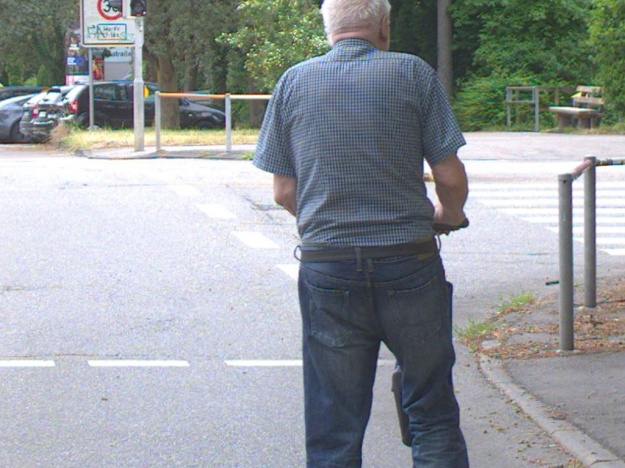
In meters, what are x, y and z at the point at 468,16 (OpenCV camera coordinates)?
(3.58, -4.99, 62.58)

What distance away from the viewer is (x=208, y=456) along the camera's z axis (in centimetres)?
1130

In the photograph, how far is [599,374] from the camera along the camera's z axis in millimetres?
13981

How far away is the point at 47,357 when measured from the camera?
48.4ft

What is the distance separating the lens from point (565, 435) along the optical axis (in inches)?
466

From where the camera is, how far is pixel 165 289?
61.8ft

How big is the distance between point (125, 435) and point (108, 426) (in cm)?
25

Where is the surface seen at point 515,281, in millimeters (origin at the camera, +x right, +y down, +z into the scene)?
(1482, 342, 19926)

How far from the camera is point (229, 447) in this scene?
11573 millimetres

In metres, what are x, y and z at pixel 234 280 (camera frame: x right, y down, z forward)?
(-0.56, 0.33, 19.51)

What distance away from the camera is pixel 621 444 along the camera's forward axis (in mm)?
11412

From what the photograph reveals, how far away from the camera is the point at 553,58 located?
197 feet

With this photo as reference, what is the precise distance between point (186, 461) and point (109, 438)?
0.96 metres

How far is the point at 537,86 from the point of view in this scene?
194 ft
